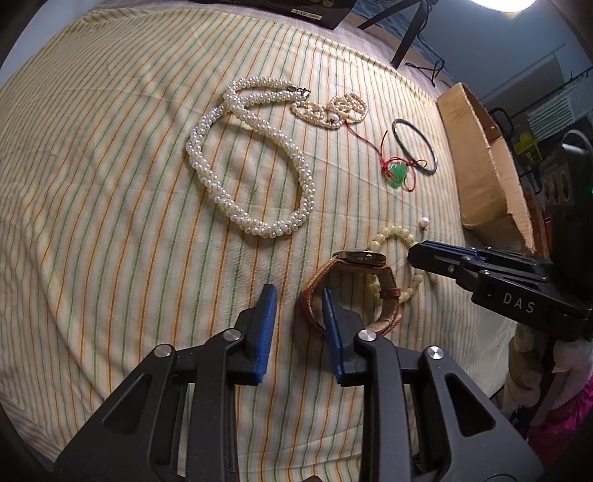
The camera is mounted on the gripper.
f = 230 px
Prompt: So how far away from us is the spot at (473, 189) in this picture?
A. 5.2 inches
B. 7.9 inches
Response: B. 7.9 inches

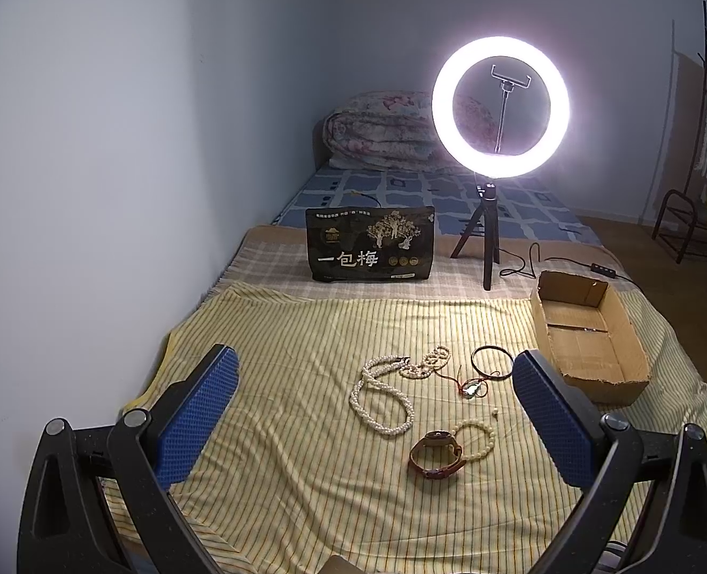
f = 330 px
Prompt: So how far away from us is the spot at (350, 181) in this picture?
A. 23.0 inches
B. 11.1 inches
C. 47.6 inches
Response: C. 47.6 inches

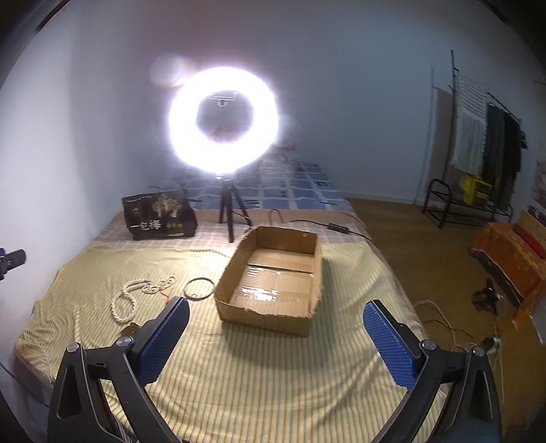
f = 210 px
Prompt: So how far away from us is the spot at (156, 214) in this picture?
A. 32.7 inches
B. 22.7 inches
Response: B. 22.7 inches

